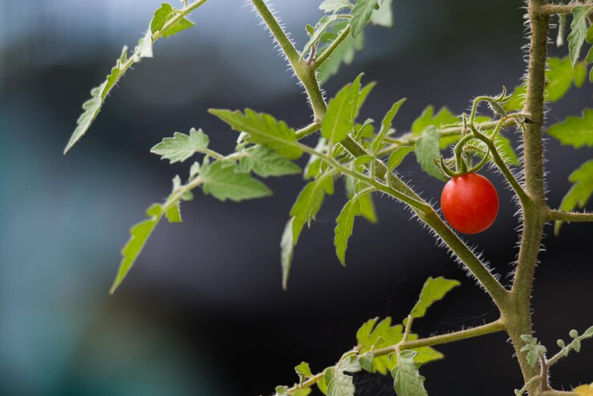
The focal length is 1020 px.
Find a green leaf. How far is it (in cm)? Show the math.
Location: (262, 130)
Edge pixels: (211, 108), (302, 150)
Size in pixels = √((302 − 211)² + (150 − 108)²) = 100 px
Physical size ≈ 3.3 cm
Depth = focal length × physical size / size in pixels = 1020 × 3.3 / 100 = 33.7 cm
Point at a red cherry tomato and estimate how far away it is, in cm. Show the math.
Location: (469, 203)
Edge pixels: (458, 176), (481, 232)
Size in pixels = √((481 − 458)² + (232 − 176)²) = 61 px
Physical size ≈ 2.4 cm
Depth = focal length × physical size / size in pixels = 1020 × 2.4 / 61 = 40.1 cm
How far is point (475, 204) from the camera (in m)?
0.399
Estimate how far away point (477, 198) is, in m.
0.399
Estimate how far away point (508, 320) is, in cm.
40.2
